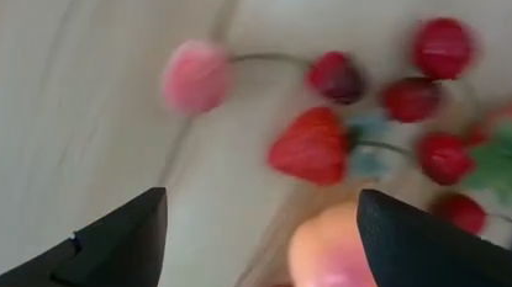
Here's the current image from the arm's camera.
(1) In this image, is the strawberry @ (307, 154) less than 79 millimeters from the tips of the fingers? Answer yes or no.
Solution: yes
